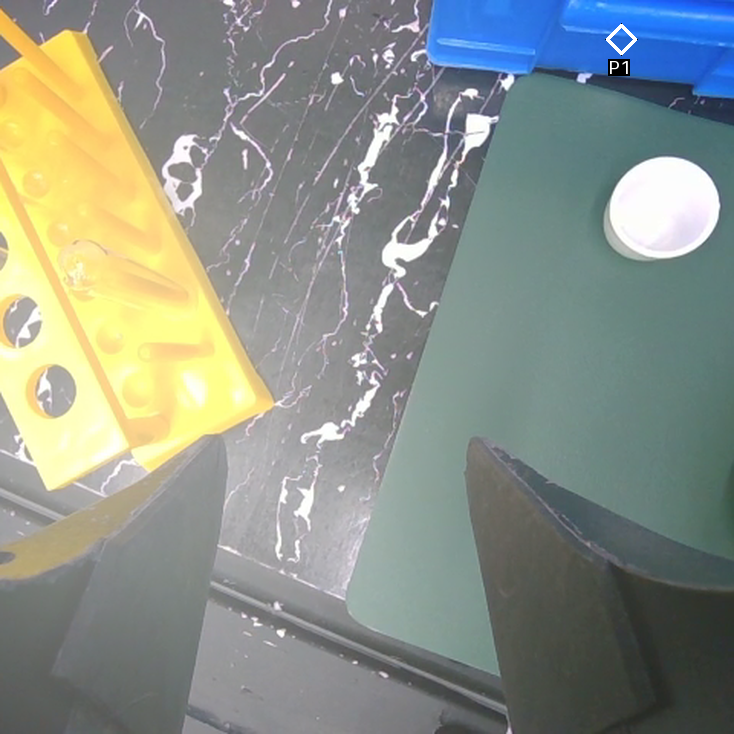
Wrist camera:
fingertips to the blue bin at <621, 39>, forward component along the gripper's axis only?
~201 mm
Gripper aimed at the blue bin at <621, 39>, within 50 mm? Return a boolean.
false
